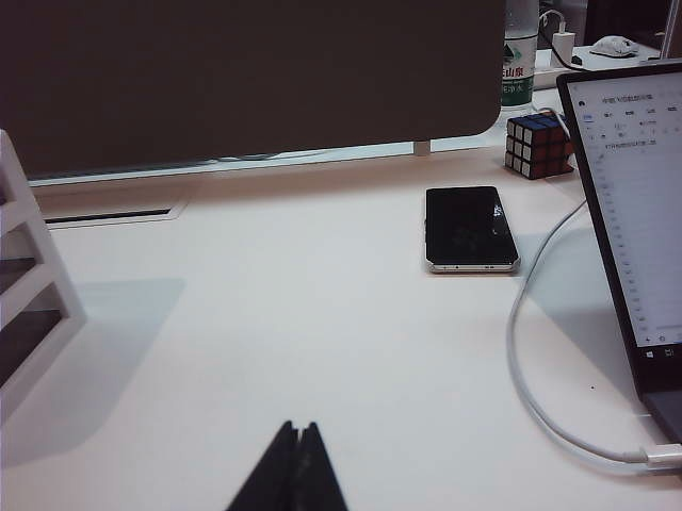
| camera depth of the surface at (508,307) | 35.5 cm. |
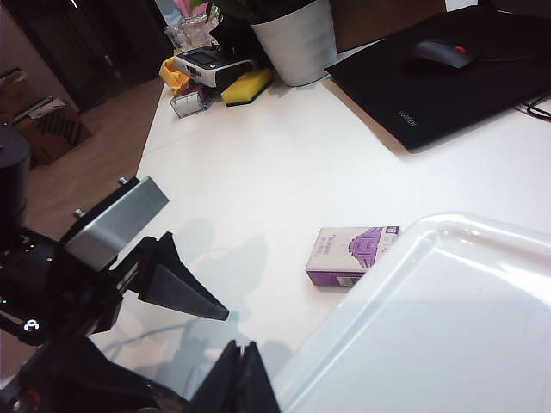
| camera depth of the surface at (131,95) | 469.7 cm. |
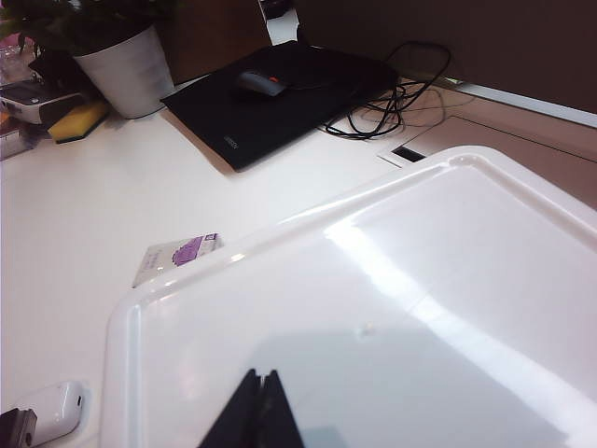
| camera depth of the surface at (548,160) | 40.4 cm. |
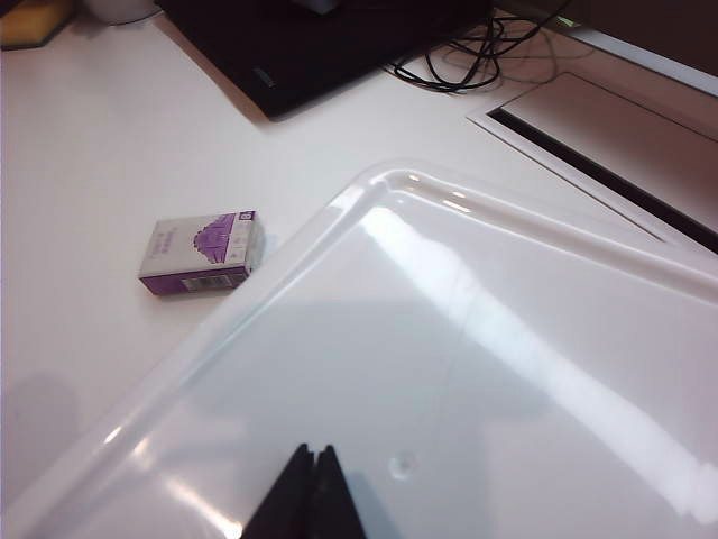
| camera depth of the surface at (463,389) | 24.8 cm. |
